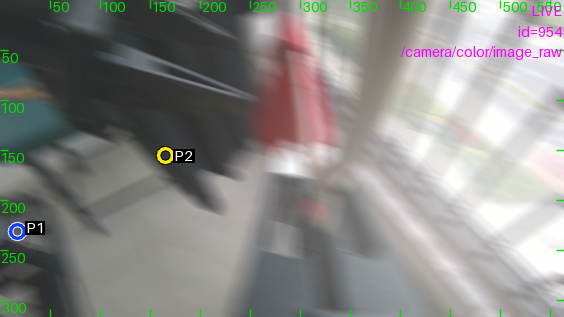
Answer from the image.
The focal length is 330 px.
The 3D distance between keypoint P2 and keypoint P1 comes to 30 centimeters.
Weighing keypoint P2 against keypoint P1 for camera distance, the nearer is keypoint P1.
